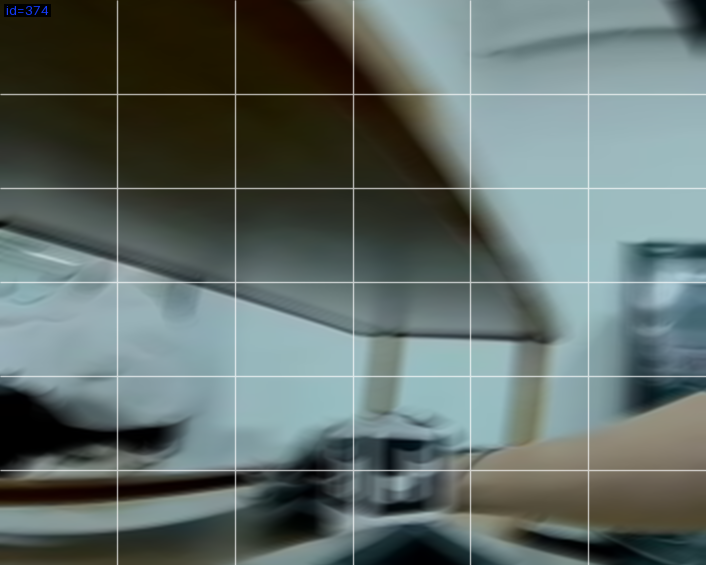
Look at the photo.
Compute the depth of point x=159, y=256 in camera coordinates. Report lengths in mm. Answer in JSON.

{"estimate_mm": 252}

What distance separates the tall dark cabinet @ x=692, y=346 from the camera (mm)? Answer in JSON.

{"estimate_mm": 499}

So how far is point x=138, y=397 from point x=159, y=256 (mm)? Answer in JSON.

{"estimate_mm": 234}

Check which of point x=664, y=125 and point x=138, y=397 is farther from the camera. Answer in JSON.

{"estimate": "point x=664, y=125"}

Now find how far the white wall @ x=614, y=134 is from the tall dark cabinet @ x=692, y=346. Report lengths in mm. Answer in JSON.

{"estimate_mm": 1096}

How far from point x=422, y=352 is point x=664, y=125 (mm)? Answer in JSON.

{"estimate_mm": 1481}

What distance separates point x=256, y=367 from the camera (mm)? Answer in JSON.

{"estimate_mm": 524}

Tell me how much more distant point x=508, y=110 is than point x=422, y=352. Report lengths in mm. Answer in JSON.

{"estimate_mm": 485}

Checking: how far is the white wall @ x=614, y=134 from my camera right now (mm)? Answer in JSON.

{"estimate_mm": 1142}

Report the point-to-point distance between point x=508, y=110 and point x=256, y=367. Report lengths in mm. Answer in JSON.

{"estimate_mm": 1731}

